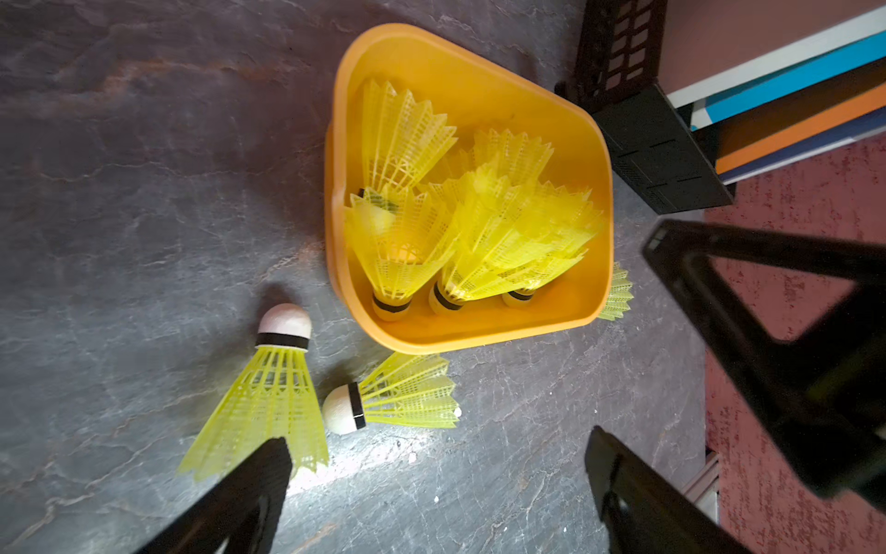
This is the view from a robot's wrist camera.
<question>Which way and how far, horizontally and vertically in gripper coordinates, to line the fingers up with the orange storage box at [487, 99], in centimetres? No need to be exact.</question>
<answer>Right: 3cm, up: 9cm.</answer>
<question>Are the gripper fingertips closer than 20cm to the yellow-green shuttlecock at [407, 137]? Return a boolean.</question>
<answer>True</answer>
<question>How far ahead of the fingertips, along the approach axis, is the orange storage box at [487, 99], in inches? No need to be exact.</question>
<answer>7in.</answer>
